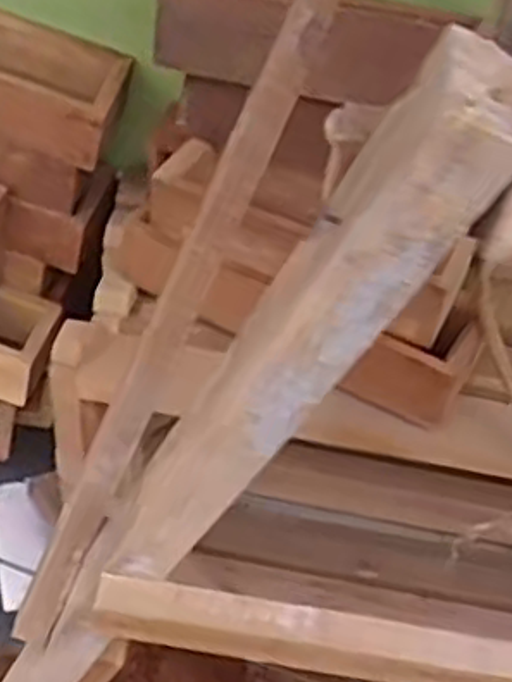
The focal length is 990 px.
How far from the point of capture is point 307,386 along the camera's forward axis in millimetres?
616

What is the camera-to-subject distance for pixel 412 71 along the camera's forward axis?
3.808 feet

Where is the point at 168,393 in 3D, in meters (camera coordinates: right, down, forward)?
(-0.127, 0.077, 1.436)

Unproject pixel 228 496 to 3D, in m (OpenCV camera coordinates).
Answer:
(-0.020, 0.115, 0.726)

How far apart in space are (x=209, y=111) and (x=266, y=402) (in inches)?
32.60

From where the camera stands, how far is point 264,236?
1267mm

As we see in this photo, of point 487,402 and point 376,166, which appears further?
point 487,402

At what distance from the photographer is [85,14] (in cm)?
149.7

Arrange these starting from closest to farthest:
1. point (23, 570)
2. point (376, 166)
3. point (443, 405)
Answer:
point (376, 166), point (443, 405), point (23, 570)

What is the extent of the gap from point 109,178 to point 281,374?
3.291ft

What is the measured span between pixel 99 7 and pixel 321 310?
1.069 meters

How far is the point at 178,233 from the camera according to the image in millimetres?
1354

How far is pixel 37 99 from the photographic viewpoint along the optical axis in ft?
4.599

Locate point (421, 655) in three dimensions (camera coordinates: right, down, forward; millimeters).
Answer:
(143, 272, 845)

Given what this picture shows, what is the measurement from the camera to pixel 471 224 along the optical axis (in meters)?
0.503

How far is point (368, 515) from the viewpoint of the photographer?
1.847 metres

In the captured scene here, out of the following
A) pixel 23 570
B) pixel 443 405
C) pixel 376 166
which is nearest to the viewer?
pixel 376 166

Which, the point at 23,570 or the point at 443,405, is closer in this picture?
the point at 443,405

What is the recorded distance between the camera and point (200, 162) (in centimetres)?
132.4

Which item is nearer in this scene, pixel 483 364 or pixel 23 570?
pixel 483 364

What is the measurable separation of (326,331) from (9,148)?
1027 millimetres

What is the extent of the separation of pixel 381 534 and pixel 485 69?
1.437 meters

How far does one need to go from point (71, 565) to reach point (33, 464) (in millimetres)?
842
